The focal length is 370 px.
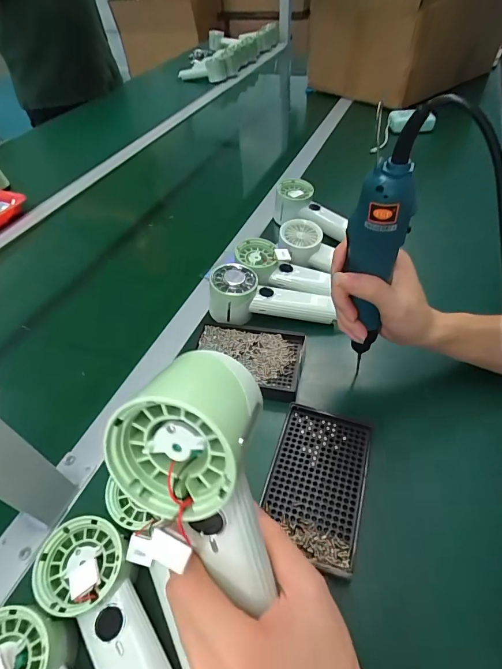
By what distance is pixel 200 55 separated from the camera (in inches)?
54.93

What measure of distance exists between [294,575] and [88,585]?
159 mm

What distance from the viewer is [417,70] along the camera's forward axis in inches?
35.70

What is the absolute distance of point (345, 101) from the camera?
0.96 meters

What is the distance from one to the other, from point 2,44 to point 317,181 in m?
1.18

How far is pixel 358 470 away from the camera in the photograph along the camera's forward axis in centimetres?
35.6

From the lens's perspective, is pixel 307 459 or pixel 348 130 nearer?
pixel 307 459

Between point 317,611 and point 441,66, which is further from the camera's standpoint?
point 441,66

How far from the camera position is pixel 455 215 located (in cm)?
89.9

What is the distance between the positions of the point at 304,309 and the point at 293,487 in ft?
0.75

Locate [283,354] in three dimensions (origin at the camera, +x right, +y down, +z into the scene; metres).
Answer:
(0.040, 0.025, 0.453)

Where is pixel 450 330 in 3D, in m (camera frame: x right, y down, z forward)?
(0.198, -0.004, 0.363)

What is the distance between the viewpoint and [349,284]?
311mm

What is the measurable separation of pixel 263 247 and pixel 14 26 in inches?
49.94

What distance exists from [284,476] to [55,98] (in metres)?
1.60

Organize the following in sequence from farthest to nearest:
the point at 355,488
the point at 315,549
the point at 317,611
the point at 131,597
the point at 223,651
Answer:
1. the point at 355,488
2. the point at 315,549
3. the point at 131,597
4. the point at 317,611
5. the point at 223,651

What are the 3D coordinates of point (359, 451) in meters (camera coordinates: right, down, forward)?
(0.109, 0.118, 0.369)

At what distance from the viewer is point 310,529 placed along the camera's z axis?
32.3 cm

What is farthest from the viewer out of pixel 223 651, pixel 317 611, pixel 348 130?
pixel 348 130

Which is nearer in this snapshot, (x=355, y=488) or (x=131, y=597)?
(x=131, y=597)

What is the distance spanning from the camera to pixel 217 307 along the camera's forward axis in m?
0.48

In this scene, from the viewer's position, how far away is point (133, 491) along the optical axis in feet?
0.58

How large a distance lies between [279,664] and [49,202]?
901 millimetres
